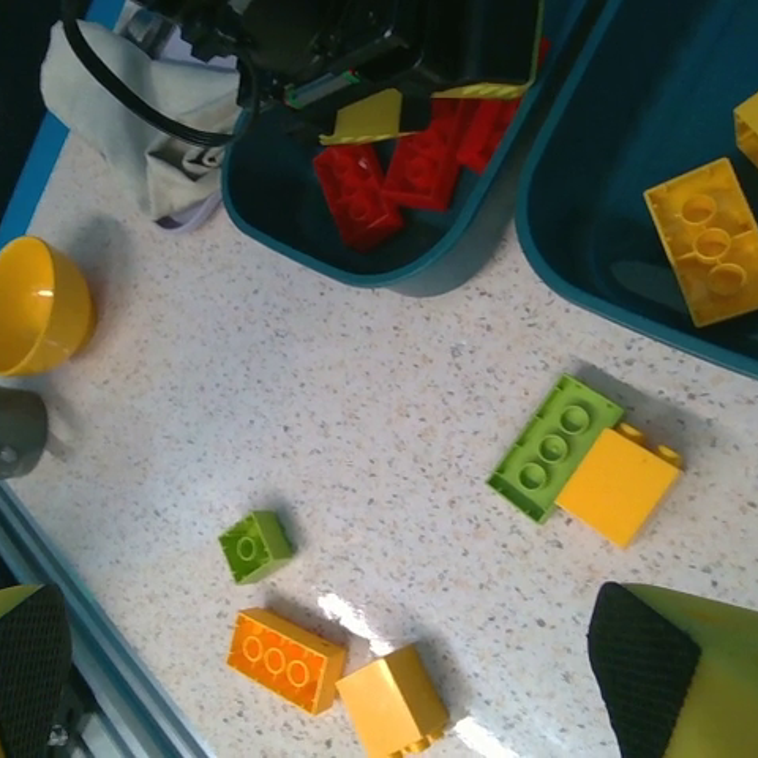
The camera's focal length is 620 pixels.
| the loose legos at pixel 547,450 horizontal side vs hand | Right. |
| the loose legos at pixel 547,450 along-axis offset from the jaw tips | 17.4 centimetres. |
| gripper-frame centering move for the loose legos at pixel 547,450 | 10.2 centimetres right, 8.0 centimetres down. |
